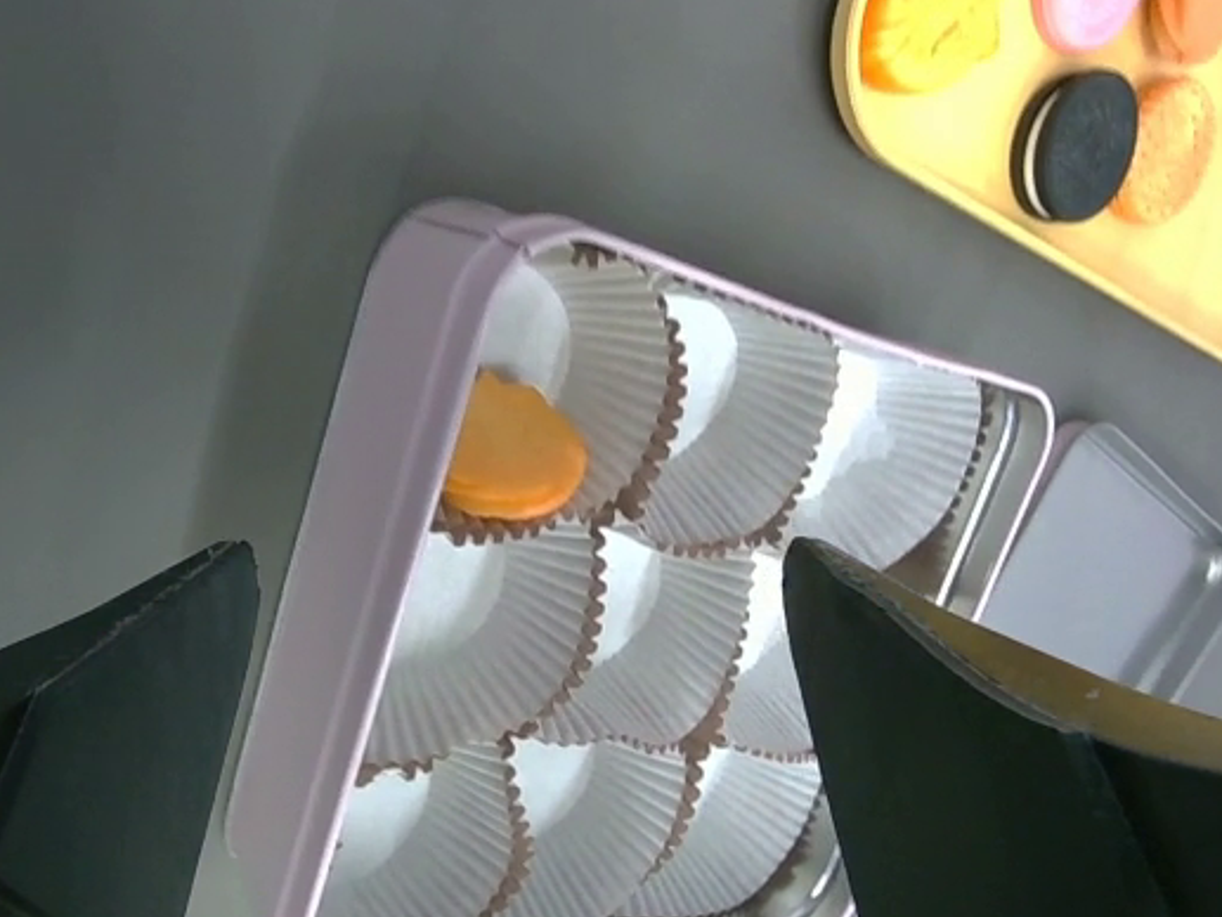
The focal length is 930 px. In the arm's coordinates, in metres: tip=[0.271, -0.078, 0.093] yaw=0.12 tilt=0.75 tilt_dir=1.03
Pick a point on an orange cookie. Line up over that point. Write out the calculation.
Orange cookie: pixel (516, 466)
Going straight down, the gripper lands at: (352, 437)
Error right in the picture ~ 0.022 m
Error up in the picture ~ 0.000 m
Picture right, in the arm's axes = (cos(yaw), sin(yaw)) = (cos(0.12), sin(0.12)) = (0.993, 0.120)
Picture up, in the arm's axes = (-sin(yaw), cos(yaw)) = (-0.120, 0.993)
Move = error right * picture right + error up * picture up = 0.022 * (0.993, 0.120) + 0.000 * (-0.120, 0.993) = (0.022, 0.003) m
New position = tip + move = (0.271, -0.078) + (0.022, 0.003) = (0.293, -0.075) m
Distance to move = sqrt(0.022**2 + 0.003**2) = 0.022 m
Lined up to begin with (within 0.02 m)? 0.022 >= 0.02, so no
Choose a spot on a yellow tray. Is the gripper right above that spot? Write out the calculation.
Yellow tray: pixel (1185, 275)
Going straight down, the gripper lands at: (352, 437)
Error right in the picture ~ 0.337 m
Error up in the picture ~ 0.017 m
Picture right, in the arm's axes = (cos(yaw), sin(yaw)) = (cos(0.12), sin(0.12)) = (0.993, 0.120)
Picture up, in the arm's axes = (-sin(yaw), cos(yaw)) = (-0.120, 0.993)
Move = error right * picture right + error up * picture up = 0.337 * (0.993, 0.120) + 0.017 * (-0.120, 0.993) = (0.333, 0.057) m
New position = tip + move = (0.271, -0.078) + (0.333, 0.057) = (0.604, -0.021) m
Distance to move = sqrt(0.333**2 + 0.057**2) = 0.338 m
Lined up (within 0.02 m)? 0.338 >= 0.02, so no
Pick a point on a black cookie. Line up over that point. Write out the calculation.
Black cookie: pixel (1079, 124)
Going straight down, the gripper lands at: (352, 437)
Error right in the picture ~ 0.231 m
Error up in the picture ~ 0.071 m
Picture right, in the arm's axes = (cos(yaw), sin(yaw)) = (cos(0.12), sin(0.12)) = (0.993, 0.120)
Picture up, in the arm's axes = (-sin(yaw), cos(yaw)) = (-0.120, 0.993)
Move = error right * picture right + error up * picture up = 0.231 * (0.993, 0.120) + 0.071 * (-0.120, 0.993) = (0.221, 0.098) m
New position = tip + move = (0.271, -0.078) + (0.221, 0.098) = (0.492, 0.020) m
Distance to move = sqrt(0.221**2 + 0.098**2) = 0.242 m
Lined up to begin with (within 0.02 m)? 0.242 >= 0.02, so no
